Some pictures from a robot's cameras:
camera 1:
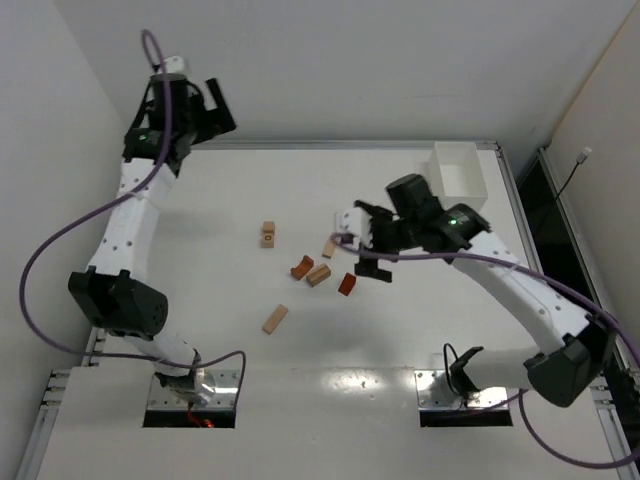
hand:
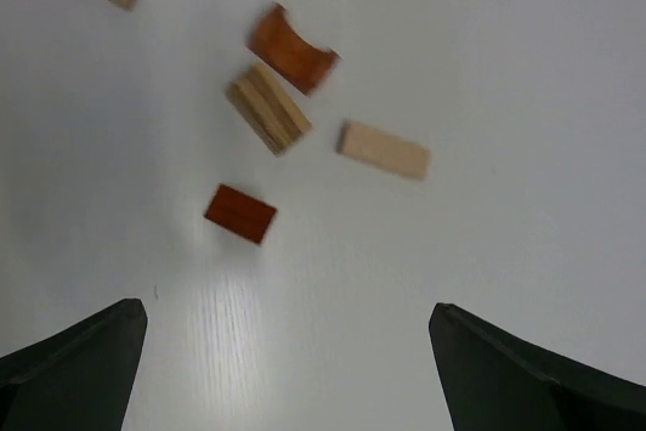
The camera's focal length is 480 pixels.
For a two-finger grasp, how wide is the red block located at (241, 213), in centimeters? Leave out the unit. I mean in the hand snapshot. 2.8
